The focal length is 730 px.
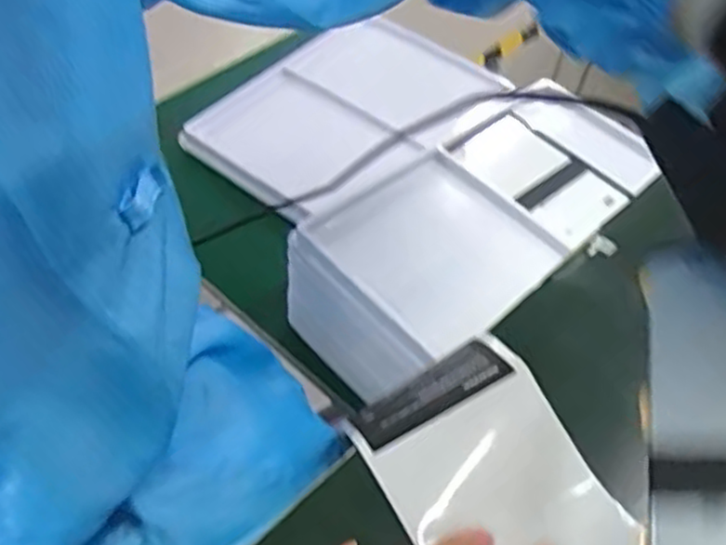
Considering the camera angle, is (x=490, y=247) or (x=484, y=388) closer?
(x=484, y=388)

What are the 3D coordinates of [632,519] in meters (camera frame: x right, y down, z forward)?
(0.119, 0.109, 0.323)

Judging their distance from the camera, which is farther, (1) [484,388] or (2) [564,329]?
(2) [564,329]

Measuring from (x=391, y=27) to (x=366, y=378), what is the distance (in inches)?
20.29

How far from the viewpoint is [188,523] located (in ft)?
1.276

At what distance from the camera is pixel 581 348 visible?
1.271ft

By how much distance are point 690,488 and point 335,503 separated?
0.160 metres

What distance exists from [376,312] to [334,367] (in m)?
0.120

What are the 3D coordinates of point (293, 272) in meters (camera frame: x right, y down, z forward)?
(-0.058, 0.000, 0.605)

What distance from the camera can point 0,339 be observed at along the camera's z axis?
297 millimetres

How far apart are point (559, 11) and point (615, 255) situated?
0.589 ft

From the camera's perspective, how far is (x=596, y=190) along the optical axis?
0.633 metres

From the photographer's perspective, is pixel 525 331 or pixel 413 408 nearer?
pixel 413 408

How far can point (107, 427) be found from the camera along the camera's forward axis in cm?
33.6

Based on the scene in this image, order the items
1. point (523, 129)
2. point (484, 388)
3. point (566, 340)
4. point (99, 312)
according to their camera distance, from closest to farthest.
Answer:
point (99, 312) < point (484, 388) < point (566, 340) < point (523, 129)

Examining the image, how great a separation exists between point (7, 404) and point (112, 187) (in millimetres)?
104

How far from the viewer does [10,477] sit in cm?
31.3

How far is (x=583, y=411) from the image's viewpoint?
1.187 feet

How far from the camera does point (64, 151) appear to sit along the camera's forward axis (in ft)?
0.882

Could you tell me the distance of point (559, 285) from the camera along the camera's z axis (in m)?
0.412

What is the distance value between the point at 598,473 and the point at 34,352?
0.255m

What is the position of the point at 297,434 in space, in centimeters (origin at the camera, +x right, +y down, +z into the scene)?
(-4.1, 10.1, 45.7)

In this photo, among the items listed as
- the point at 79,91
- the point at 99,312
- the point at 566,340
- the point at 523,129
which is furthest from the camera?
the point at 523,129
